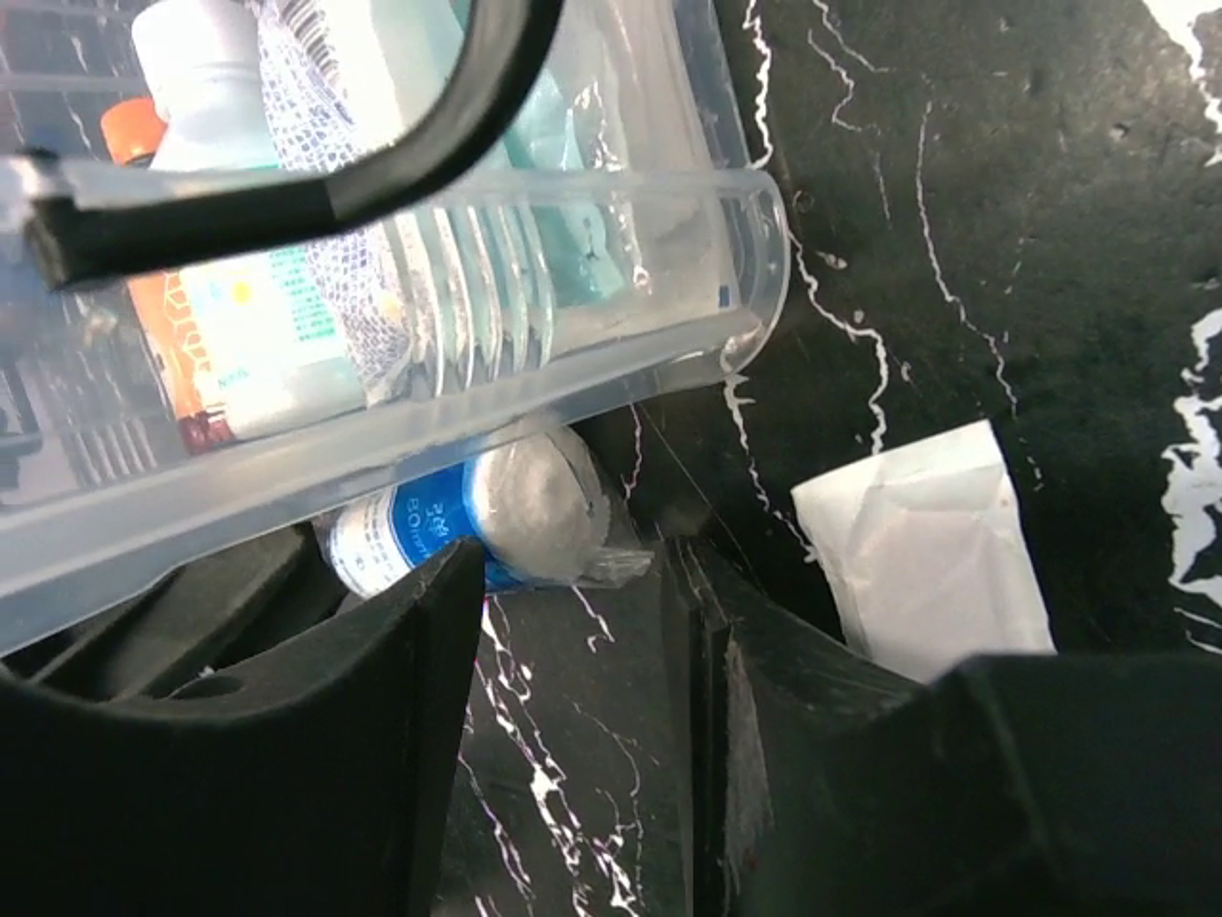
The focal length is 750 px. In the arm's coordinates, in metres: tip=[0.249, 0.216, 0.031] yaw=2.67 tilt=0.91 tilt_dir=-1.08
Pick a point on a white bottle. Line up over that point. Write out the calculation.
White bottle: pixel (184, 33)
Spot straight below the gripper: (571, 550)
Offset right in the picture ~ -0.111 m
Offset up in the picture ~ 0.096 m
Picture right, in the arm's axes = (cos(yaw), sin(yaw)) = (cos(2.67), sin(2.67)) = (-0.891, 0.454)
Picture up, in the arm's axes = (-sin(yaw), cos(yaw)) = (-0.454, -0.891)
Move = offset right * picture right + offset up * picture up = -0.111 * (-0.891, 0.454) + 0.096 * (-0.454, -0.891) = (0.055, -0.136) m
New position = tip + move = (0.249, 0.216) + (0.055, -0.136) = (0.304, 0.080) m
Distance to move = sqrt(0.055**2 + (-0.136)**2) = 0.147 m
Lined up before the move (within 0.02 m)? 0.147 >= 0.02, so no
